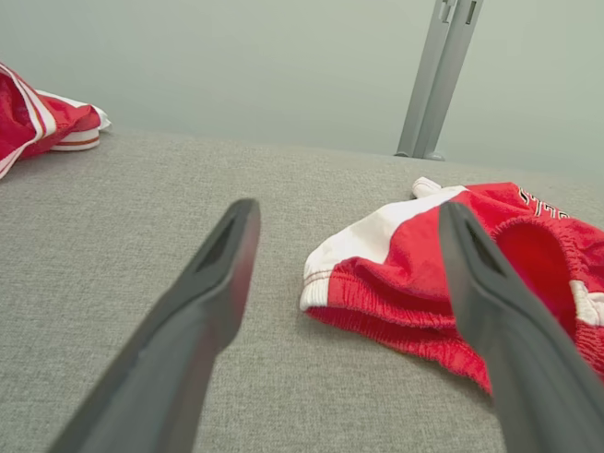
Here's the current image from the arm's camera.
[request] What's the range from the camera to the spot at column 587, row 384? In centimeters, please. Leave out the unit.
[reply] 6.7
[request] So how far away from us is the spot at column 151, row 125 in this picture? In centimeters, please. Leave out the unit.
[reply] 72.6
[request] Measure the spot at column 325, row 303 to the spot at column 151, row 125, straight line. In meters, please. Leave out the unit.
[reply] 0.595
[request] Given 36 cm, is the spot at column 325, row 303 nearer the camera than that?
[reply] yes
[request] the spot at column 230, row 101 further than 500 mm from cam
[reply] yes
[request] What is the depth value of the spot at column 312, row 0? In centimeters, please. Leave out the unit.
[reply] 62.7
